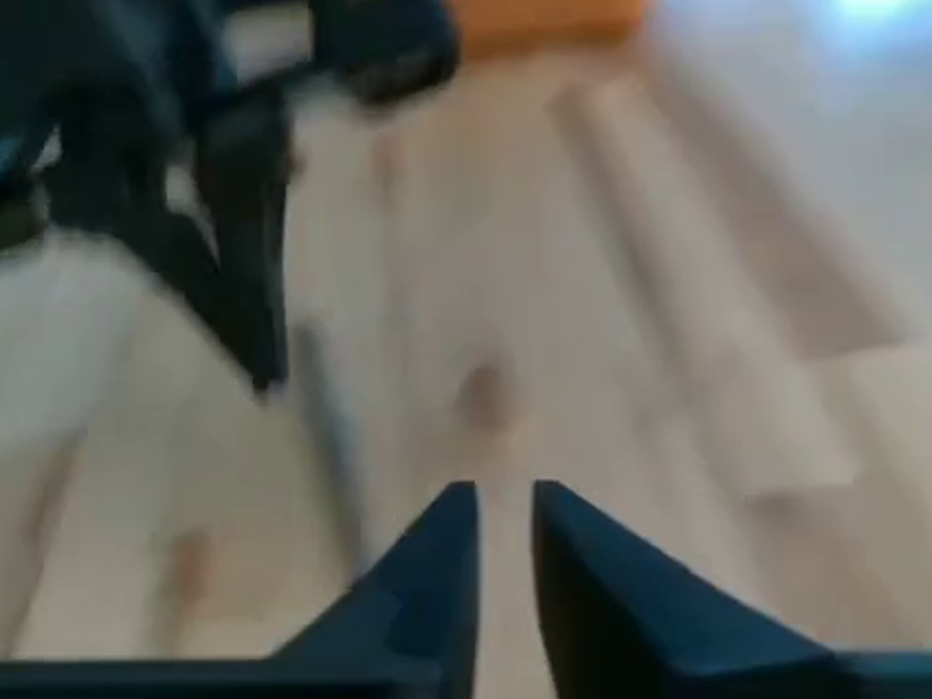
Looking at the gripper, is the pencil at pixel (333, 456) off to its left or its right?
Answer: I'm going with left.
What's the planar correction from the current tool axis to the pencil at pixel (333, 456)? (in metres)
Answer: Shift 0.050 m left and 0.056 m down.
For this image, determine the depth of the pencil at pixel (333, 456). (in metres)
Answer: Around 0.253 m.
